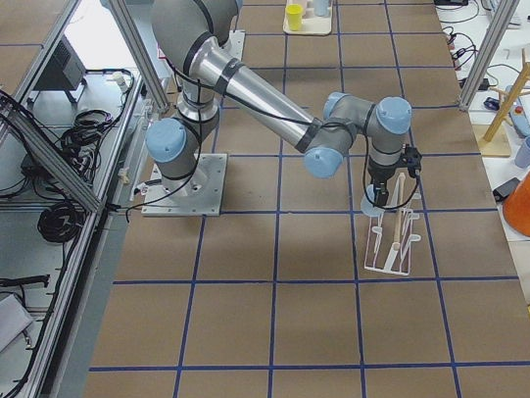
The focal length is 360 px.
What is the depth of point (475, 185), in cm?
122.5
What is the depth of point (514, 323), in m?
0.992
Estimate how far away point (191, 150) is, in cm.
108.6
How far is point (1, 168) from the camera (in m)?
2.098
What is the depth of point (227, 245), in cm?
112.1
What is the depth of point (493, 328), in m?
0.987
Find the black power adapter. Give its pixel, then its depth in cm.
(498, 194), 126.1 cm
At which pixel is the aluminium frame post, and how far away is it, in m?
(502, 19), 1.100 m
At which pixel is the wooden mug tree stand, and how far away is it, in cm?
(495, 133), 141.9 cm
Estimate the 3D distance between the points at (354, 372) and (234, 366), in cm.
31.2
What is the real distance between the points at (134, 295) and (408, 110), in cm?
88.4
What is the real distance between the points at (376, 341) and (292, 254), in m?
0.351
